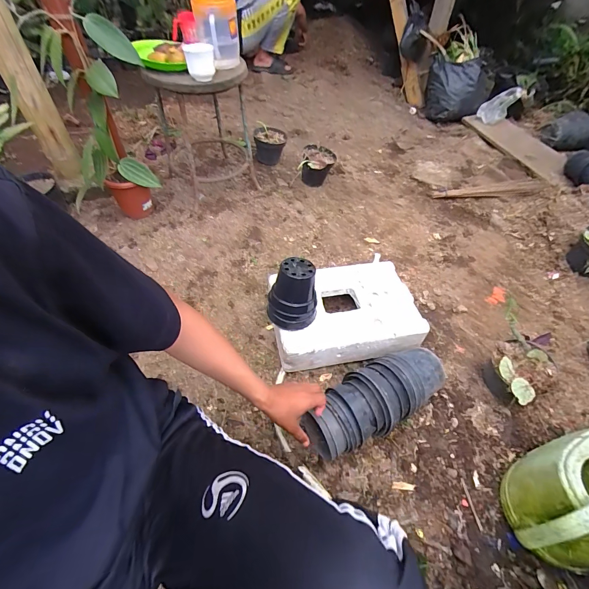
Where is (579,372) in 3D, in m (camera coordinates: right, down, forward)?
(0.799, 0.218, 0.874)

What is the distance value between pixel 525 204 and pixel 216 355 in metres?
1.454

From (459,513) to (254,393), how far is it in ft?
1.787

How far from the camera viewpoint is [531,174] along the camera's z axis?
1.467 m

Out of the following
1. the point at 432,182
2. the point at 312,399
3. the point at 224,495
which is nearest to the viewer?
the point at 224,495

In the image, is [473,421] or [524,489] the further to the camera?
[473,421]

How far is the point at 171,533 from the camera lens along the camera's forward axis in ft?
1.088

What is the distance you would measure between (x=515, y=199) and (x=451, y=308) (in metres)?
0.725

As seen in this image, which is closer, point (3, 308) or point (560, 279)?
point (3, 308)

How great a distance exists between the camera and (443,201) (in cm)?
139.2

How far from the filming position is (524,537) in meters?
0.567

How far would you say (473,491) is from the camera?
703mm

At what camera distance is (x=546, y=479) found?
59.5cm

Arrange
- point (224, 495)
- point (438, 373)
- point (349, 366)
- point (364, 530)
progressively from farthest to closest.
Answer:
1. point (349, 366)
2. point (438, 373)
3. point (224, 495)
4. point (364, 530)

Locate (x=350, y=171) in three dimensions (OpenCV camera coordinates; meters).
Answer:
(0.268, -0.591, 1.499)

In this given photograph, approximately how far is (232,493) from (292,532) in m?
0.066

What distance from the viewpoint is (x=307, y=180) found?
133.1cm

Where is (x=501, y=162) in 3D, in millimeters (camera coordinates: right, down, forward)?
(1019, -647, 1530)

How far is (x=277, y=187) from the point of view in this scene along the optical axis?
1.301 meters

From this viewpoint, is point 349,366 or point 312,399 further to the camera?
point 349,366

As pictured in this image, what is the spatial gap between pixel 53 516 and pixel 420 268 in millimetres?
1110

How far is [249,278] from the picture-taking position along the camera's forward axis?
1.039m

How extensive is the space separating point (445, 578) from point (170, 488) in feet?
1.974
